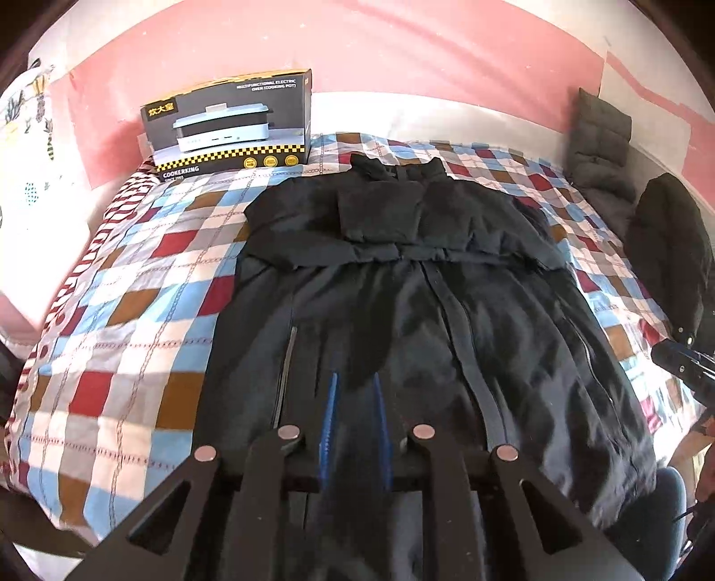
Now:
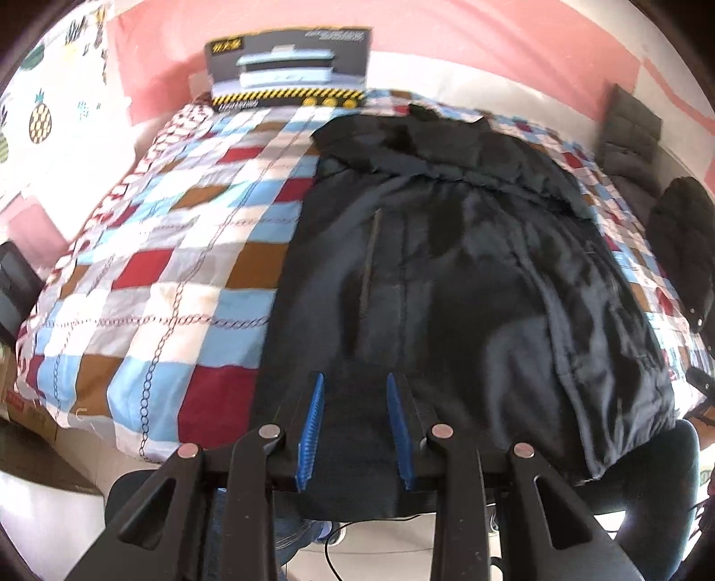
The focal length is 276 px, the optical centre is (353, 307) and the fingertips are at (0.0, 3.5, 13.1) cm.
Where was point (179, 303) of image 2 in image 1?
[121, 440]
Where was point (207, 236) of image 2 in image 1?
[139, 360]
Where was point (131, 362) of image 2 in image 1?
[95, 489]
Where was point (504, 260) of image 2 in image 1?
[440, 376]
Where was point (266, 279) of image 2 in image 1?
[188, 419]
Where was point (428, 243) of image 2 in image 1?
[346, 372]
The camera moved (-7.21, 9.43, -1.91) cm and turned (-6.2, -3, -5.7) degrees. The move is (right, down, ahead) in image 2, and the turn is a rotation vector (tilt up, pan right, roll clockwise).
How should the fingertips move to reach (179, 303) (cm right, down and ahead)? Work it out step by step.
Same point in image 1: (121, 440)
Lens distortion: too large to triangulate
Depth ≈ 22.2 cm
Right of the camera ≈ -16.3 cm
Down from the camera ≈ -0.4 cm
From the fingertips = (right, down, depth) - fingertips = (-16.3, -0.4, 22.2) - (0.0, 3.5, 13.1) = (-16.3, -3.9, 9.1) cm
Would the fingertips close on that exact spot? no
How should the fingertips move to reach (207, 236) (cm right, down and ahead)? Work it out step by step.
Same point in image 1: (139, 360)
Lens distortion: too large to triangulate
Depth ≈ 28.2 cm
Right of the camera ≈ -17.1 cm
Down from the camera ≈ -8.2 cm
From the fingertips = (right, down, depth) - fingertips = (-17.1, -8.2, 28.2) - (0.0, 3.5, 13.1) = (-17.1, -11.7, 15.1) cm
Would the fingertips close on that exact spot? no
